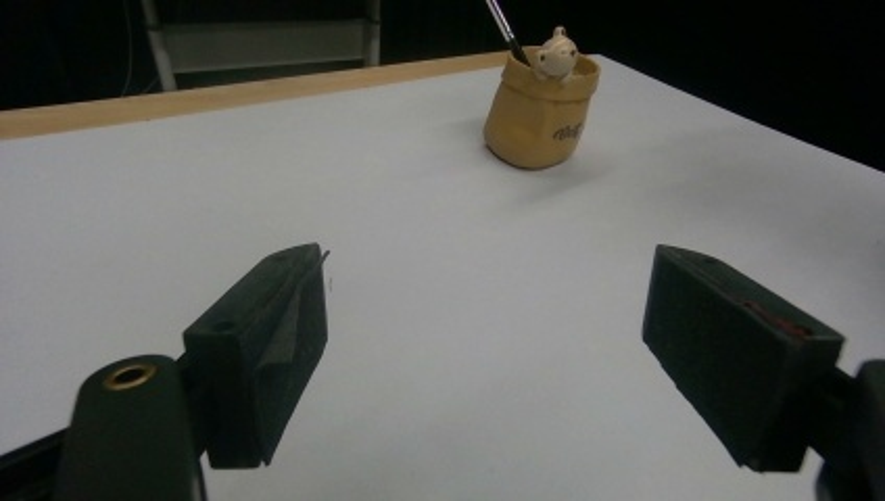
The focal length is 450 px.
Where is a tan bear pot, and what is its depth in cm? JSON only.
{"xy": [535, 122], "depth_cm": 35.1}
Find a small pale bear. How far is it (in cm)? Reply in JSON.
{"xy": [558, 53], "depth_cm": 31.4}
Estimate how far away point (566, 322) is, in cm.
25.3
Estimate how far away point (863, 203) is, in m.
0.420
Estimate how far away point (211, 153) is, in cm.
33.5
